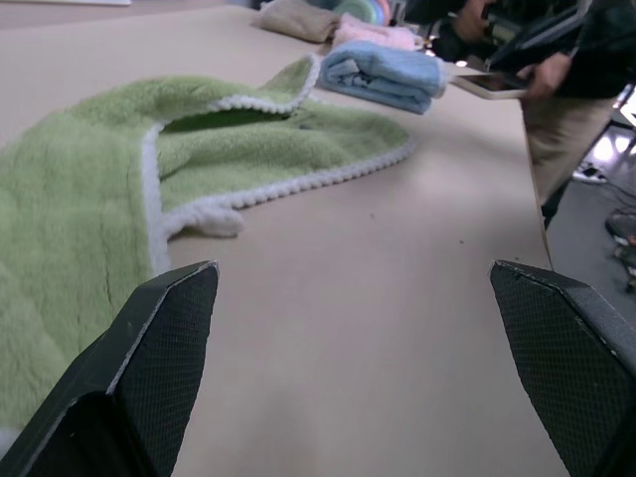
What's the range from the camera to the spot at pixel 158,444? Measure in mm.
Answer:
The depth is 65 mm.
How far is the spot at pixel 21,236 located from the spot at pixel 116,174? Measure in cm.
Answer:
roughly 5.3 cm
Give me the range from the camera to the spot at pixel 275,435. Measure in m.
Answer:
0.133 m or so.
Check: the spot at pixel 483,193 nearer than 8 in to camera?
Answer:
no
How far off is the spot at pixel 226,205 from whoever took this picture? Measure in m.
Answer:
Estimated at 0.229 m.
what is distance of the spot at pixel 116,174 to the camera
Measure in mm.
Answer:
I'd estimate 207 mm.
